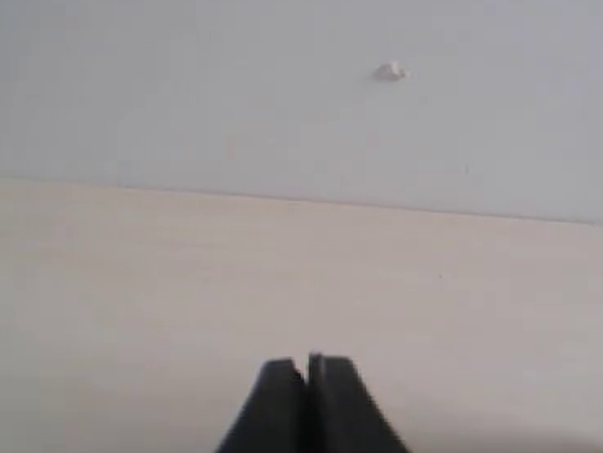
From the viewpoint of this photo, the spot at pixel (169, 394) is 46.7 centimetres away.
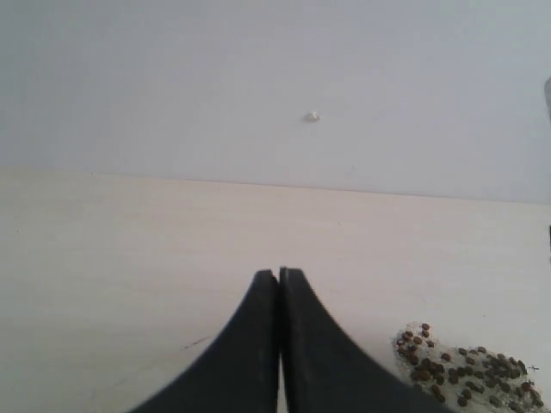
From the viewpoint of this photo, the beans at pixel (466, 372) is 39.6 centimetres away.
